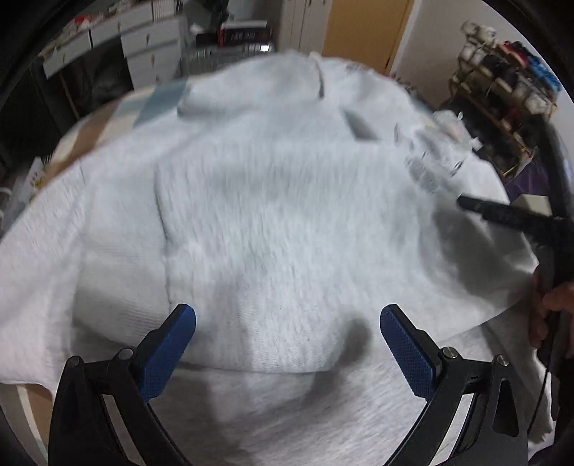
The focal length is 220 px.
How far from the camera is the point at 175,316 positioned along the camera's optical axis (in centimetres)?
9.1

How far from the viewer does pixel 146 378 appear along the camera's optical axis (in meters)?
0.053

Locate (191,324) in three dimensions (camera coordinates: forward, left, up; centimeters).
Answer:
(10.2, 4.9, -4.3)

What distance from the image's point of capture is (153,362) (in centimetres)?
6.1

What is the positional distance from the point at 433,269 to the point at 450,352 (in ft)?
0.500

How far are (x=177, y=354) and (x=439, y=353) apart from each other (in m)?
0.109

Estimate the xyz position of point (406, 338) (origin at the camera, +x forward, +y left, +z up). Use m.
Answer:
(0.075, -0.051, -0.041)

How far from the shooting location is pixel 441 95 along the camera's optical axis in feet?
3.197

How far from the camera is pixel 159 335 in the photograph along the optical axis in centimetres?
7.5

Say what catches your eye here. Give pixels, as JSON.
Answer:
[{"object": "yellow door", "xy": [362, 28]}]

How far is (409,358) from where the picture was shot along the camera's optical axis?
6.9cm

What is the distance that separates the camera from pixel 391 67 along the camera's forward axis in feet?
4.121

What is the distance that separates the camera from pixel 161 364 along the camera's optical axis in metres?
0.066
